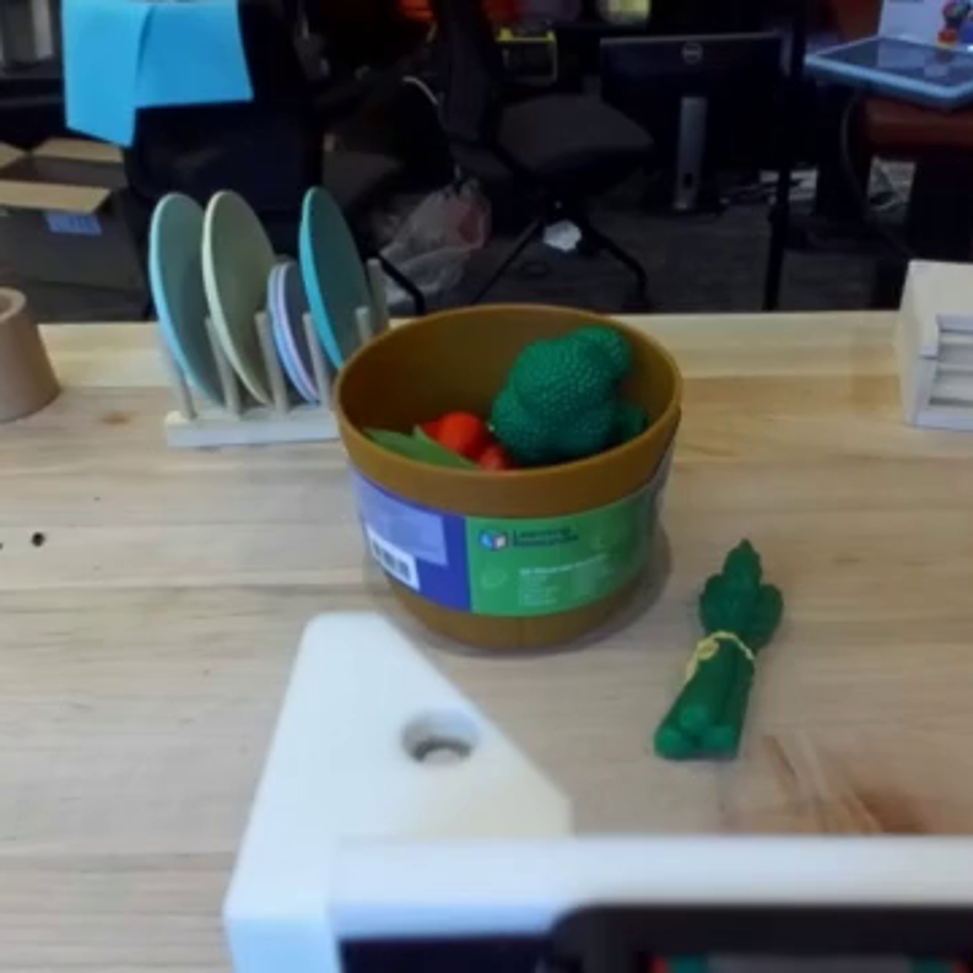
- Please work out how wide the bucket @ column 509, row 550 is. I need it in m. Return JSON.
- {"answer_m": 0.116}
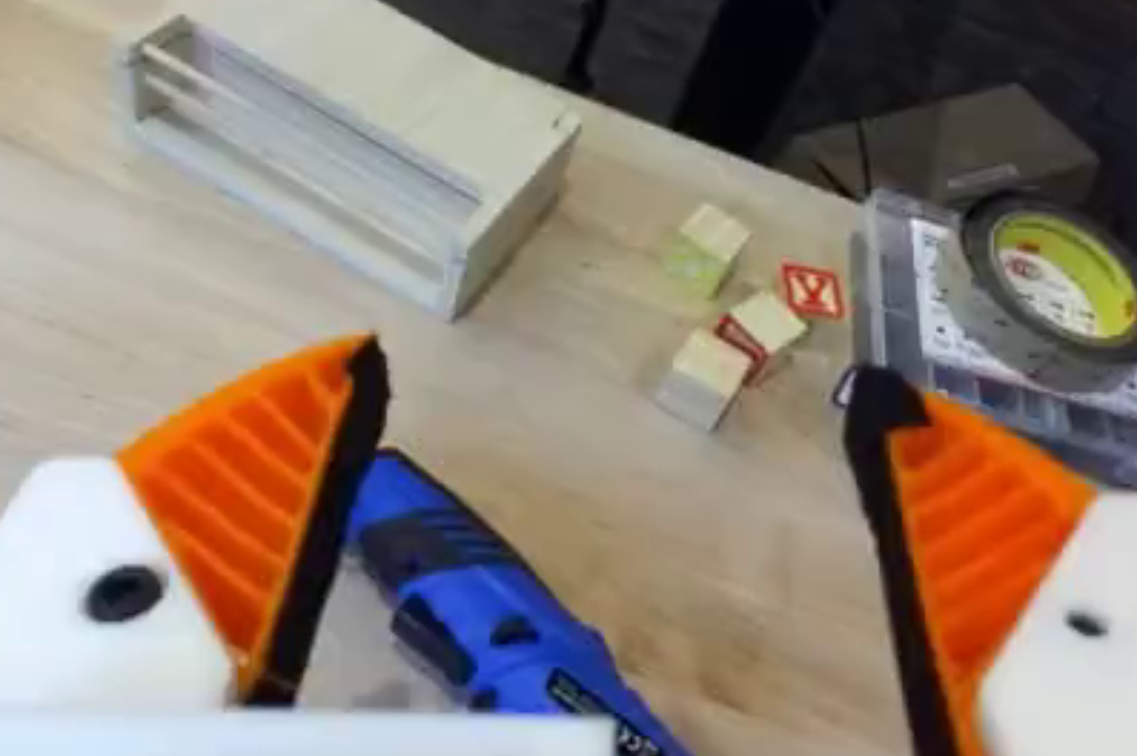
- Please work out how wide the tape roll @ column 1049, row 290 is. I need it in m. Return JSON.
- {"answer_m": 0.108}
